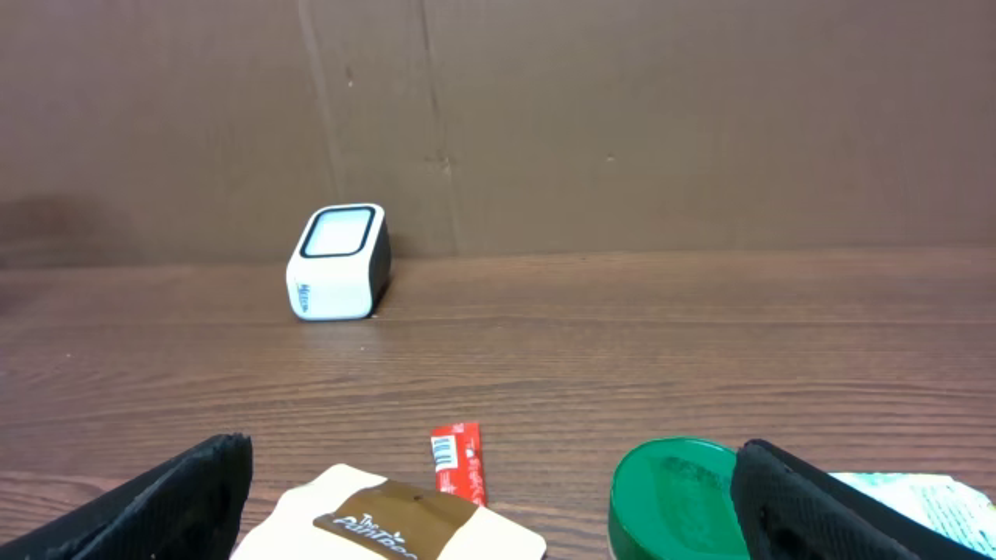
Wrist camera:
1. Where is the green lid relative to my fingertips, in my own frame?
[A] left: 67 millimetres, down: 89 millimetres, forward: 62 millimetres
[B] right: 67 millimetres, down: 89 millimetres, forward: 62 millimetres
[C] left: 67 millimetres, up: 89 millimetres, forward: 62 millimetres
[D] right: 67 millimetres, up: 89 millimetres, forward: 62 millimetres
[B]
